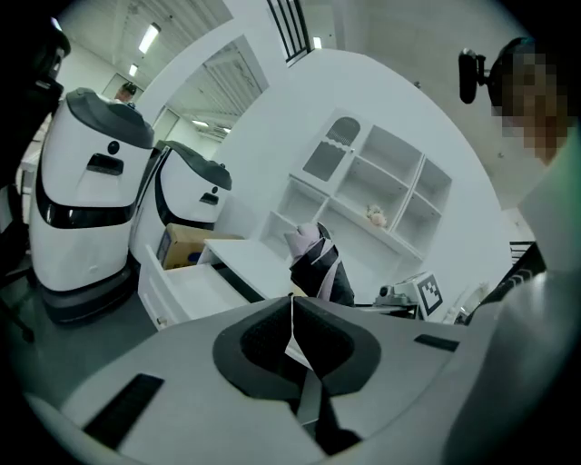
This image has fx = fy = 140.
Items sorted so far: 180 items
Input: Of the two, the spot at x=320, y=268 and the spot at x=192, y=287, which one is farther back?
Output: the spot at x=192, y=287
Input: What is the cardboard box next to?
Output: The cardboard box is next to a white robot-like machine.
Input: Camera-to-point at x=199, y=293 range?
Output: roughly 43.7 centimeters
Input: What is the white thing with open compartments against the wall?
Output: It is a white shelving unit.
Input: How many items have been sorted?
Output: 180 items have been sorted.
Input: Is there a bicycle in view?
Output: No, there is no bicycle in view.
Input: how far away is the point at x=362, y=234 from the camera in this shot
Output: roughly 97.5 centimeters
